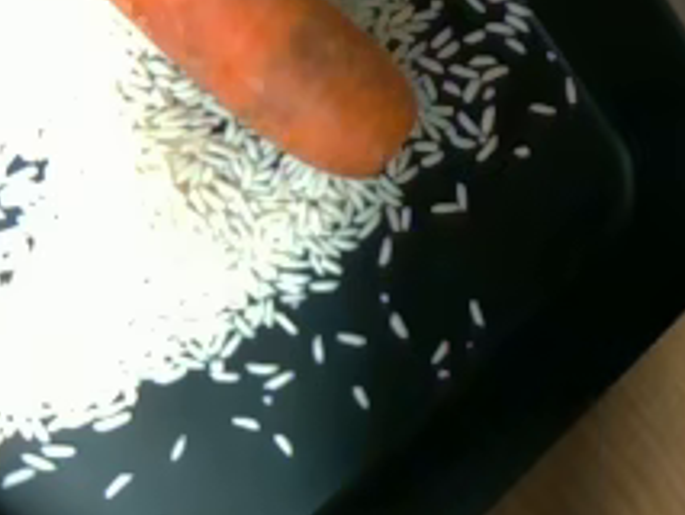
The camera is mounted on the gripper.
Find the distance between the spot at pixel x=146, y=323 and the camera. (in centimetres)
23.3 cm
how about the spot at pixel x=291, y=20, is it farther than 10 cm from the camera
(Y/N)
Y
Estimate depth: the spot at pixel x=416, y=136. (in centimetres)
24.3 cm
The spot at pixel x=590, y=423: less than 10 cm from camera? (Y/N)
N
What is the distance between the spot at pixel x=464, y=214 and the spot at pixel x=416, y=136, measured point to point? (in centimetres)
2.1 cm
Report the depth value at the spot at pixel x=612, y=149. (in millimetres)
255 mm
